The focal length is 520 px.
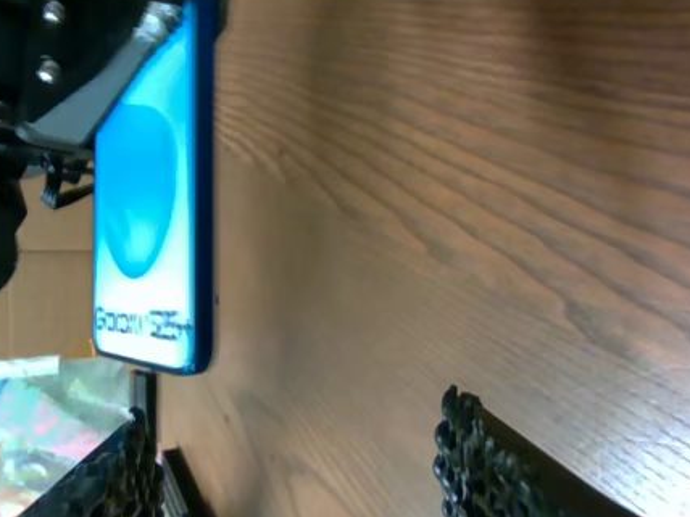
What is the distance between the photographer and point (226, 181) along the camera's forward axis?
503 millimetres

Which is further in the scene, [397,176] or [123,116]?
[397,176]

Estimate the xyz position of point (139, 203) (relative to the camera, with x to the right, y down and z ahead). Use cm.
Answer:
(-6.4, -1.7, 15.5)

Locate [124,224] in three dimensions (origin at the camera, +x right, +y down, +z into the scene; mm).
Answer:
(-71, -11, 161)

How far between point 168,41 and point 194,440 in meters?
0.542

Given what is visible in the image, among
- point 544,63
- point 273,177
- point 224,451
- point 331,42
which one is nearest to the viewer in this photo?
point 544,63

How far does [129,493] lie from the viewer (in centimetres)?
8.2

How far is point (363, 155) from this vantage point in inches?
13.03

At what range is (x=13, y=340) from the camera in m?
0.833

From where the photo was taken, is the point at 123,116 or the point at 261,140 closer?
the point at 123,116

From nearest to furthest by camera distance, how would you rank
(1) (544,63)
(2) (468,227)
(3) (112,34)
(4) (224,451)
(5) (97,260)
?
(3) (112,34) < (5) (97,260) < (1) (544,63) < (2) (468,227) < (4) (224,451)

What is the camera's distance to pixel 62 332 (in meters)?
0.876

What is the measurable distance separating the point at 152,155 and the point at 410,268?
0.586 ft

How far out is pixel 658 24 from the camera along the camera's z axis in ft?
0.648

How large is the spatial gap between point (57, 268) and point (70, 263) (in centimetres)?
2.2

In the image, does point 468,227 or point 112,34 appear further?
point 468,227

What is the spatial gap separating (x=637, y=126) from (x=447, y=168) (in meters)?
0.090

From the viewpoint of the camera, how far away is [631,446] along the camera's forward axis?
205mm

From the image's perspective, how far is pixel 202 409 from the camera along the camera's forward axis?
0.567 m

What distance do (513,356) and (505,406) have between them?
2.4 centimetres

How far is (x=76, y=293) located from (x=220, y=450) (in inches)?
19.58

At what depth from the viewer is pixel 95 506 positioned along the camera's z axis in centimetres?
6.8

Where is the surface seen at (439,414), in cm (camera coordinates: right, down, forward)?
(4.8, 8.2, 28.1)
